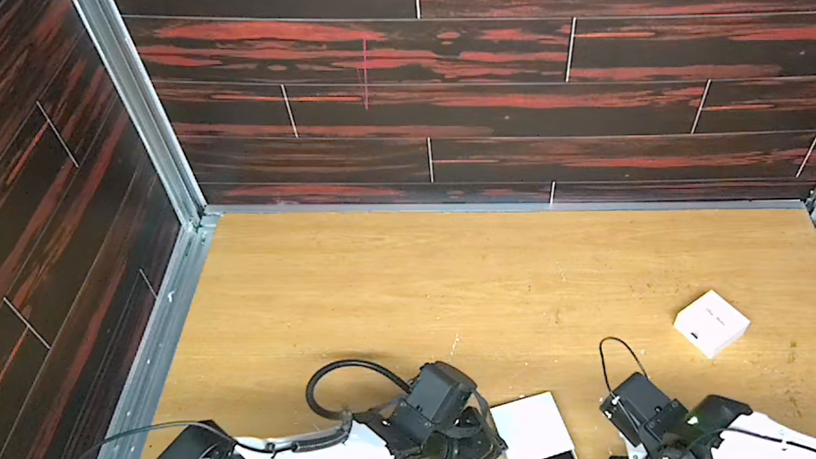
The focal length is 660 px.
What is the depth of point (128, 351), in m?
1.068
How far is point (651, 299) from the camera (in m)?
1.100
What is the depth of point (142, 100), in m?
1.038
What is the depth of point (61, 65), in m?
0.884
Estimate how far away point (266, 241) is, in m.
1.194
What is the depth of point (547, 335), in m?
1.055
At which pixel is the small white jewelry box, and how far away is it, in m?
(710, 325), 1.030 m
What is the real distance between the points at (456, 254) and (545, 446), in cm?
40.2
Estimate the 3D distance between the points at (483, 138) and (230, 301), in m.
0.514
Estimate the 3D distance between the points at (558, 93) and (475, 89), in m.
0.133
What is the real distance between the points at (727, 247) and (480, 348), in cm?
49.1
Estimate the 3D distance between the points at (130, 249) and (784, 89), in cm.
107.7
